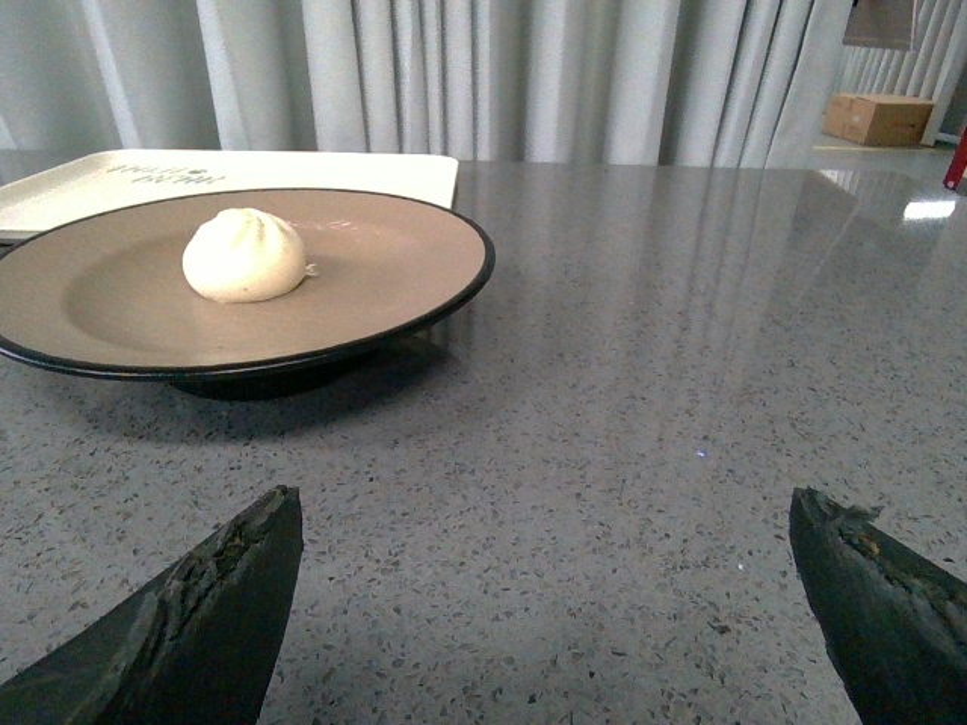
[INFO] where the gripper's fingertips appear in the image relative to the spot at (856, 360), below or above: below
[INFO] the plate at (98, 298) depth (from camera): 10.5 inches
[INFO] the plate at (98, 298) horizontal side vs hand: left
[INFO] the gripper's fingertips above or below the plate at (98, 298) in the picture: below
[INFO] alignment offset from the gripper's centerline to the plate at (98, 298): left by 7.1 inches, down by 1.4 inches
